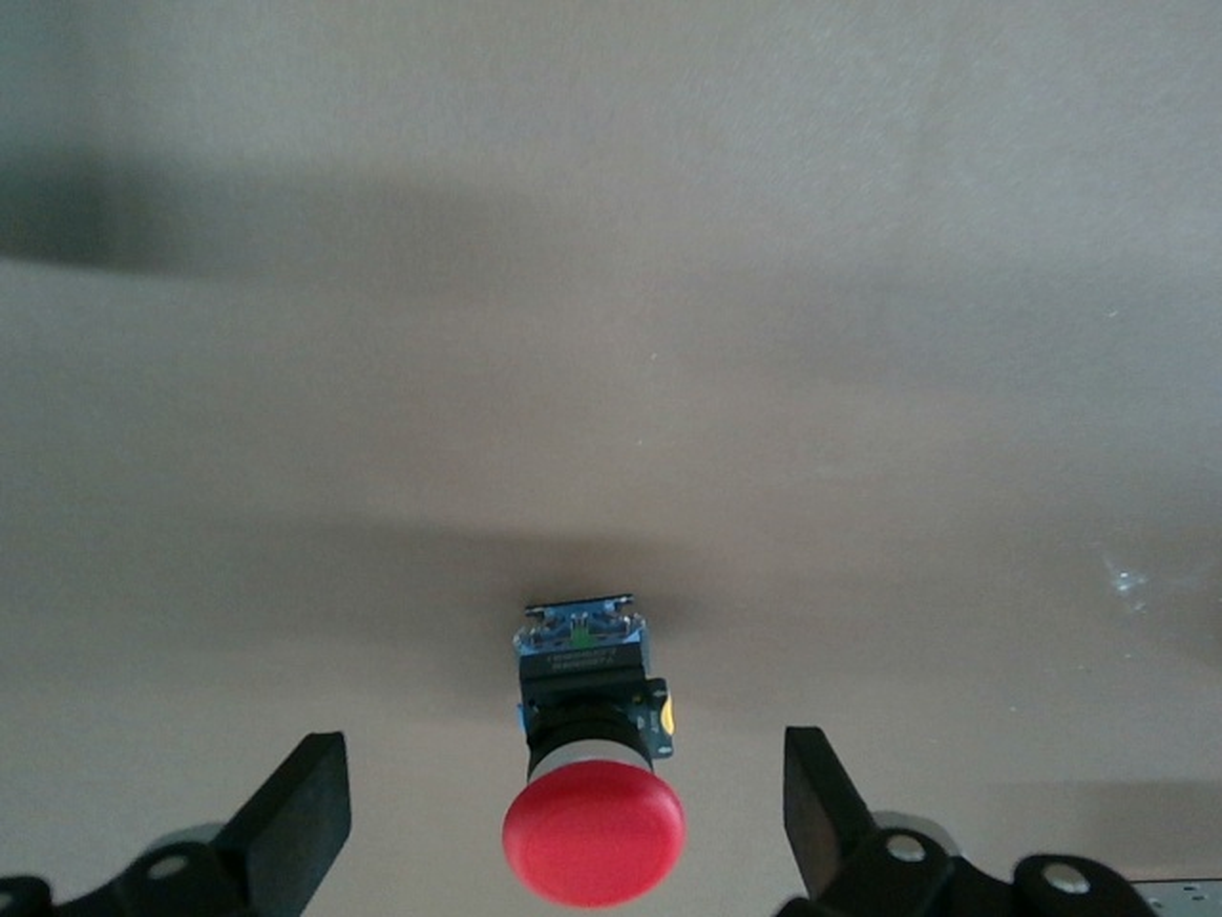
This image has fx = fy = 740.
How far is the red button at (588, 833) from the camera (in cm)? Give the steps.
Actual size ≈ 3.8 cm
Edge pixels: (503, 833), (684, 833)
Size in pixels = 684 - 503 = 181 px
Distance = focal length · actual size / size in pixels = 740 · 3.8 / 181 = 15.5 cm
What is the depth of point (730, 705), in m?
0.236
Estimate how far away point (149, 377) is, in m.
0.185
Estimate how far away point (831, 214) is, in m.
0.184
